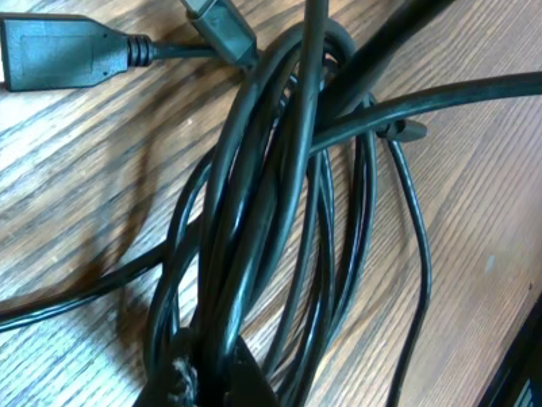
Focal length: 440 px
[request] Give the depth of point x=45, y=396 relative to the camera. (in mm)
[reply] 116 mm
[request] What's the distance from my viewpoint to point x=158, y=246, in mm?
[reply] 130 mm
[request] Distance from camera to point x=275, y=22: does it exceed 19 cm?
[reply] no
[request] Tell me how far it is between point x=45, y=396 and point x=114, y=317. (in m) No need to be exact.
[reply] 0.03 m
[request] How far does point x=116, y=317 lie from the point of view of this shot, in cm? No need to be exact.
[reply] 13 cm
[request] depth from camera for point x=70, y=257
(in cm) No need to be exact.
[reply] 11 cm
